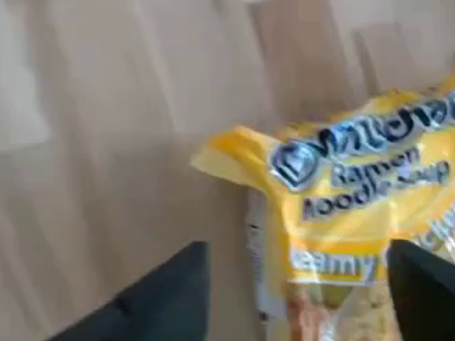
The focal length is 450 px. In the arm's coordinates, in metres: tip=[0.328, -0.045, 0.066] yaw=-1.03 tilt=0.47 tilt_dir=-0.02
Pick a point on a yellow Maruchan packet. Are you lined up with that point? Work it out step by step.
Yellow Maruchan packet: at (369, 179)
Where the gripper would land: (244, 236)
Offset right in the image ≈ 0.039 m
Offset up in the image ≈ 0.022 m
Image right, in the arm's axes = (cos(yaw), sin(yaw)) = (cos(-1.03), sin(-1.03)) = (0.515, -0.857)
Image up, in the arm's axes = (-sin(yaw), cos(yaw)) = (0.857, 0.515)
Move = offset right × image right + offset up × image up = 0.039 × (0.515, -0.857) + 0.022 × (0.857, 0.515) = (0.039, -0.022) m
Goal = tip + move = (0.328, -0.045) + (0.039, -0.022) = (0.367, -0.067) m
Distance to move = √(0.039² + (-0.022)²) = 0.045 m
Lined up (within 0.02 m)? 0.045 ≥ 0.02, so no
